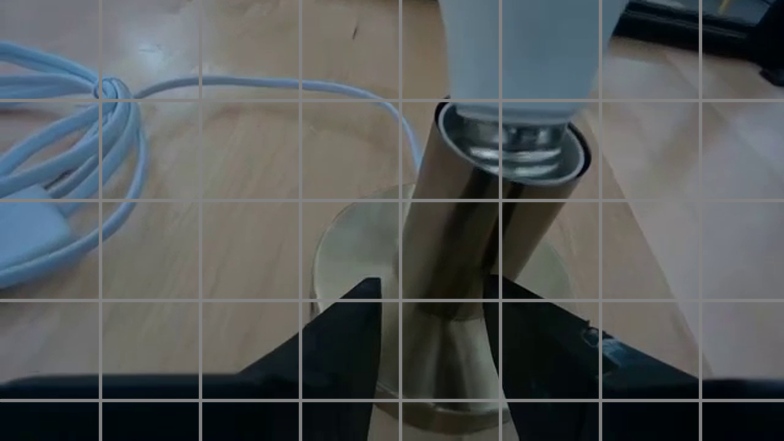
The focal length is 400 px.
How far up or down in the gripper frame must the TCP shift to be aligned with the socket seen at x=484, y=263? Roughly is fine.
up 1 cm
